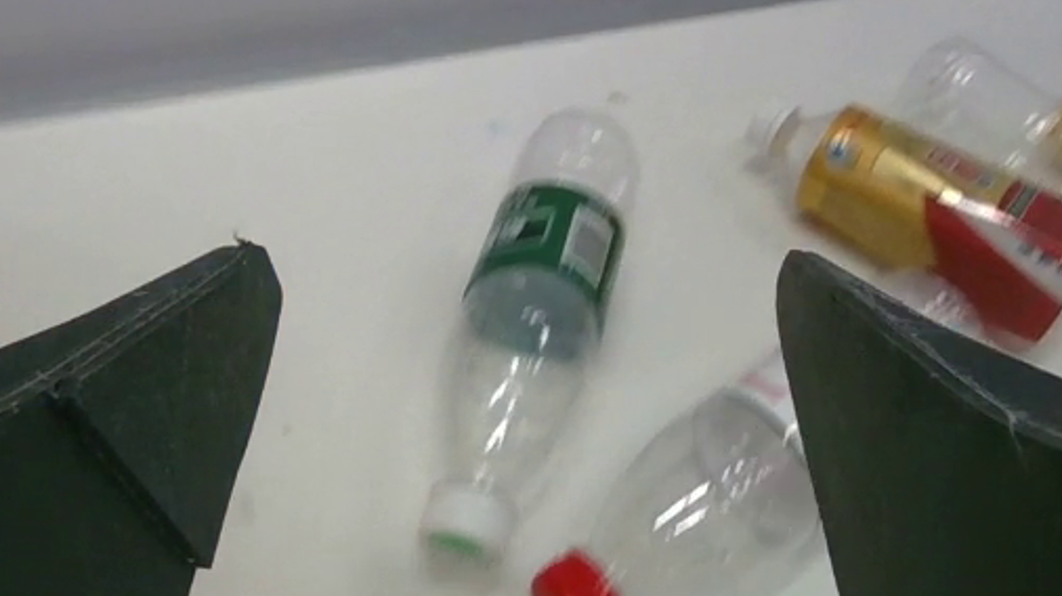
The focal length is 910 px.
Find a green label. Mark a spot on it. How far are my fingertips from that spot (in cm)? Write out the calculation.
Where the fingertips would meet: at (522, 266), depth ≈ 14.9 cm
Green label: at (555, 233), depth ≈ 39.7 cm
Forward = object depth − fingertip depth = 39.7 − 14.9 = 24.8 cm
Right of the fingertips ≈ 0.6 cm
Down from the fingertips ≈ 1.3 cm
Straight-line distance = √(forward² + right² + down²) = √(24.8² + 0.6² + 1.3²) = 24.8 cm
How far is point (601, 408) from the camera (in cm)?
40.7
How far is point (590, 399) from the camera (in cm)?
40.9
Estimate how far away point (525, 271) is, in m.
0.39
